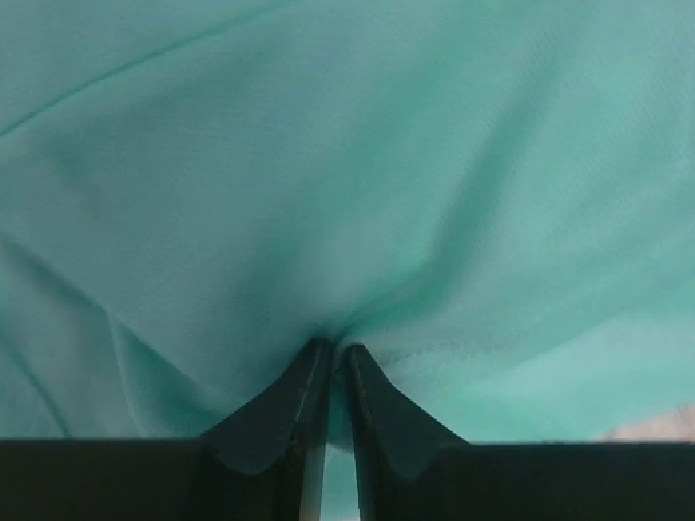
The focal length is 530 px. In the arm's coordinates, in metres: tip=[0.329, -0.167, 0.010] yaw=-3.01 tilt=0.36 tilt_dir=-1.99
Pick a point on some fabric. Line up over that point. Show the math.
Fabric: pixel (324, 203)
Where the gripper would land: (330, 338)
Gap right in the picture ≈ -0.001 m
Gap up in the picture ≈ 0.040 m
Picture right, in the arm's axes = (cos(yaw), sin(yaw)) = (cos(-3.01), sin(-3.01)) = (-0.991, -0.131)
Picture up, in the arm's axes = (-sin(yaw), cos(yaw)) = (0.131, -0.991)
Move = gap right * picture right + gap up * picture up = -0.001 * (-0.991, -0.131) + 0.040 * (0.131, -0.991) = (0.006, -0.040) m
Target = tip + move = (0.329, -0.167) + (0.006, -0.040) = (0.335, -0.207) m
Distance to move = sqrt(0.006^2 + (-0.040)^2) = 0.040 m
Lined up before the move (within 0.02 m)? 0.040 >= 0.02, so no
